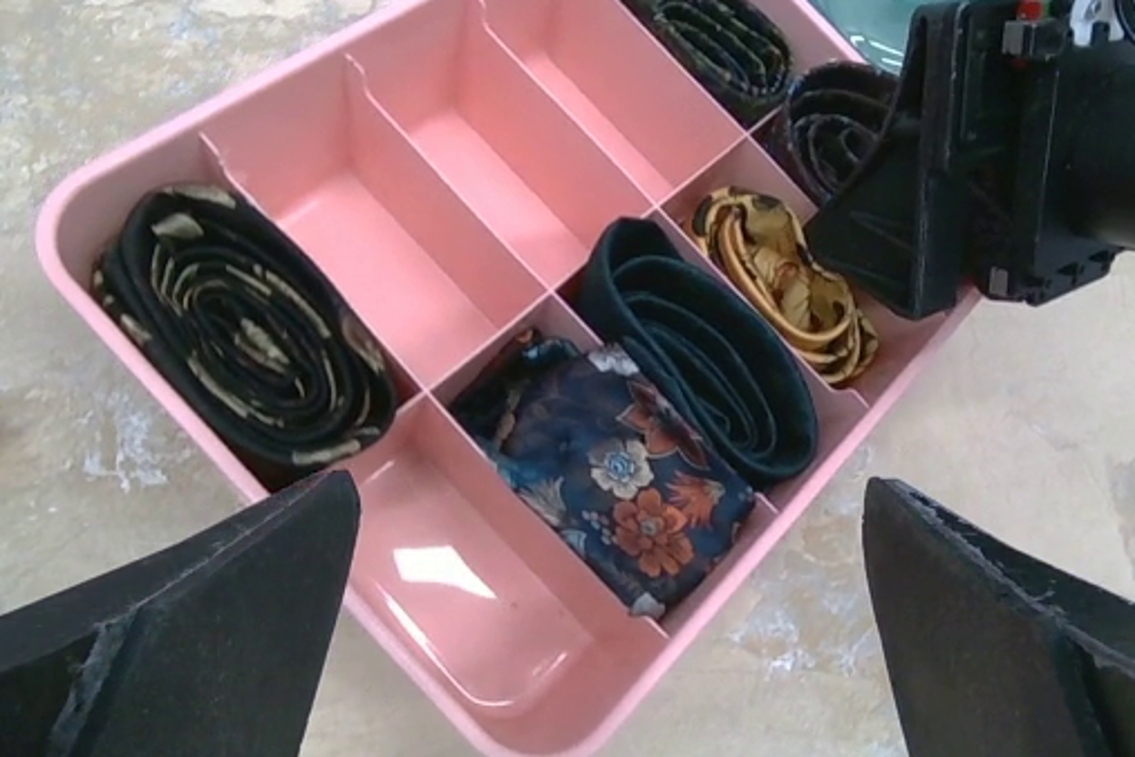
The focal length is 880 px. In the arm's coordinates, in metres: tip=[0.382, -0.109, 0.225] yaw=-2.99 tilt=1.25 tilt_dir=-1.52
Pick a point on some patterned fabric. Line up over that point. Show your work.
Patterned fabric: at (583, 435)
Spot straight below the gripper: (469, 618)
Error right in the image ≈ 0.027 m
Error up in the image ≈ 0.055 m
Image right, in the arm's axes = (cos(yaw), sin(yaw)) = (cos(-2.99), sin(-2.99)) = (-0.989, -0.151)
Image up, in the arm's axes = (-sin(yaw), cos(yaw)) = (0.151, -0.989)
Move = error right × image right + error up × image up = 0.027 × (-0.989, -0.151) + 0.055 × (0.151, -0.989) = (-0.018, -0.058) m
Target = tip + move = (0.382, -0.109) + (-0.018, -0.058) = (0.364, -0.167) m
Distance to move = √((-0.018)² + (-0.058)²) = 0.061 m
Lined up already (within 0.02 m)? 0.061 ≥ 0.02, so no
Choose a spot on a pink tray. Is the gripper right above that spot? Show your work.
Pink tray: at (457, 142)
Spot straight below the gripper: (469, 618)
Error right in the image ≈ -0.023 m
Error up in the image ≈ 0.208 m
Image right, in the arm's axes = (cos(yaw), sin(yaw)) = (cos(-2.99), sin(-2.99)) = (-0.989, -0.151)
Image up, in the arm's axes = (-sin(yaw), cos(yaw)) = (0.151, -0.989)
Move = error right × image right + error up × image up = -0.023 × (-0.989, -0.151) + 0.208 × (0.151, -0.989) = (0.054, -0.202) m
Target = tip + move = (0.382, -0.109) + (0.054, -0.202) = (0.436, -0.311) m
Distance to move = √(0.054² + (-0.202)²) = 0.209 m
Lined up (within 0.02 m)? 0.209 ≥ 0.02, so no
